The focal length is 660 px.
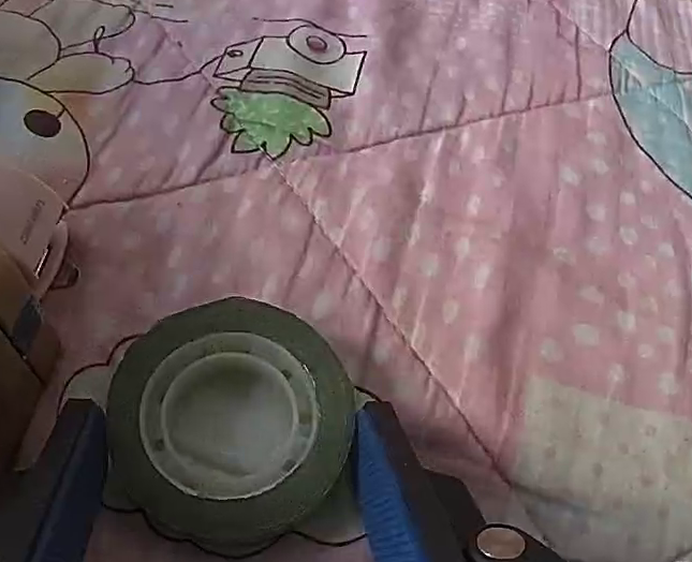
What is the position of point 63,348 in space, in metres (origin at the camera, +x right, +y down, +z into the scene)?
(-0.060, 0.015, 0.131)

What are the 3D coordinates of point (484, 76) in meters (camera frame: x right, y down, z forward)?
(0.042, -0.058, 0.183)

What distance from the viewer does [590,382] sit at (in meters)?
0.138

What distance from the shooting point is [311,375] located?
124 mm

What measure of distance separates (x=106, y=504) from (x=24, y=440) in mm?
23

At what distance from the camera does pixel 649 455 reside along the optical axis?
0.130m

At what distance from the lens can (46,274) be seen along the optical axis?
135 mm

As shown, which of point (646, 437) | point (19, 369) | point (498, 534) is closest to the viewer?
point (498, 534)

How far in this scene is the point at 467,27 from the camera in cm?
19.4

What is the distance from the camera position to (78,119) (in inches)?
6.42

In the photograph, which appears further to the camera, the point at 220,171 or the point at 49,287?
the point at 220,171

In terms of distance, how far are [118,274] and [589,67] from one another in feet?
0.500

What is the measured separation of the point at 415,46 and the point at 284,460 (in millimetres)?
127

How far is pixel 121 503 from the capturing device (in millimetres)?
116

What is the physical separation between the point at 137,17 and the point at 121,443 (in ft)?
0.447

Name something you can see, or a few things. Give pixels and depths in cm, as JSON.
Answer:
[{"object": "green tape roll", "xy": [234, 432], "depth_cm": 12.1}]

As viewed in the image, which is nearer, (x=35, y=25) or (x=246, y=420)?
(x=246, y=420)

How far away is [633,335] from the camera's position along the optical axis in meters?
0.144
